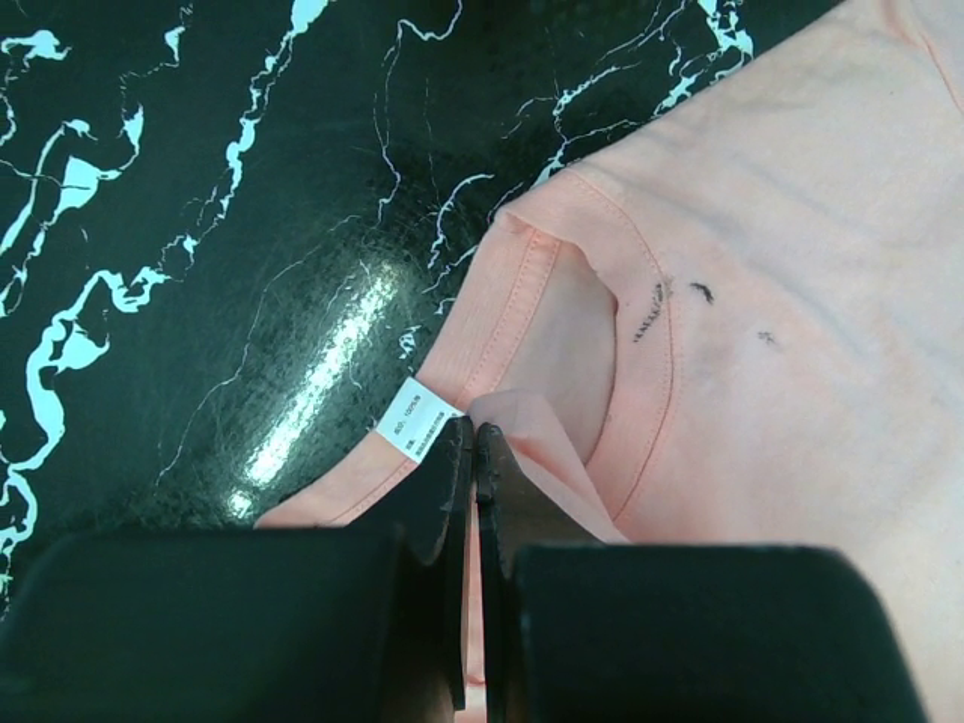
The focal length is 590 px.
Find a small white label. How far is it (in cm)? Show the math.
Position in the image: (416, 414)
Edge pixels: (396, 448), (436, 395)
Size in pixels = √((436 - 396)² + (448 - 395)²) = 66 px
Actual size ≈ 2.4 cm
Depth = focal length · actual size / size in pixels = 590 · 2.4 / 66 = 21.5 cm
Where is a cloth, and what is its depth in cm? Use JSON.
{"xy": [704, 330], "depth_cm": 21.4}
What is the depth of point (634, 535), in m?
0.22
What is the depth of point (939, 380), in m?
0.22
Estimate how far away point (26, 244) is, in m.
0.22
